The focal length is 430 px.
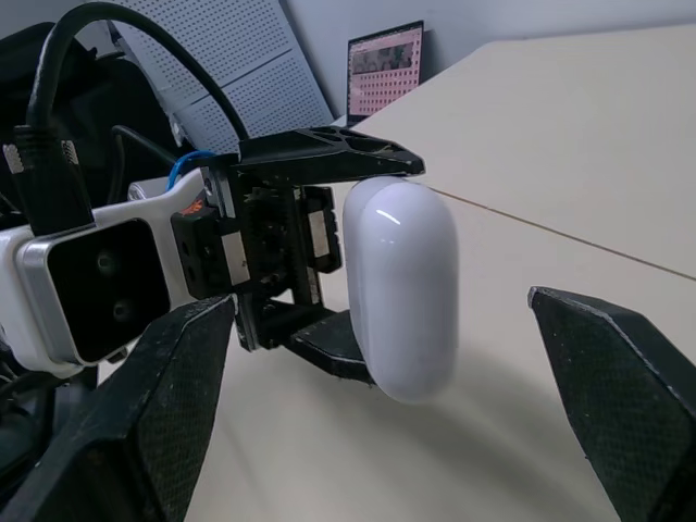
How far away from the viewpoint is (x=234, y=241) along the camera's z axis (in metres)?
0.16

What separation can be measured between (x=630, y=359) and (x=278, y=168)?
11.5cm

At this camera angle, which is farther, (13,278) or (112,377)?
(13,278)

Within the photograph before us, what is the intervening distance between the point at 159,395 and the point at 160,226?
113 mm

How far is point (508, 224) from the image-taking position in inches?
14.32

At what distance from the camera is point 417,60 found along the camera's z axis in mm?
933

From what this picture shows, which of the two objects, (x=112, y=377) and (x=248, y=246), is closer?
(x=112, y=377)

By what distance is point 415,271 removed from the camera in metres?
0.09

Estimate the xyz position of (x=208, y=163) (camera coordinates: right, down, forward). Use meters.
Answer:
(-0.053, -0.037, 0.158)

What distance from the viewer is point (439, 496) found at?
0.693 ft

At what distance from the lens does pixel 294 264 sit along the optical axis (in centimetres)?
17.8

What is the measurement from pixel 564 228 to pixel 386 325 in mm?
291

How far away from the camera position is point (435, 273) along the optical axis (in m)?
0.09

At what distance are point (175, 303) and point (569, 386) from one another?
0.461ft

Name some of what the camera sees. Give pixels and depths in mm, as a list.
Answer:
- case (402, 289): 89 mm

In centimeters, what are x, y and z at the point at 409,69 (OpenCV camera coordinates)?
(13.4, -43.9, 95.6)

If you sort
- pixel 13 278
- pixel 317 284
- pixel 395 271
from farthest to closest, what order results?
pixel 317 284, pixel 13 278, pixel 395 271

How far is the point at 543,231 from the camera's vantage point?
33.9cm
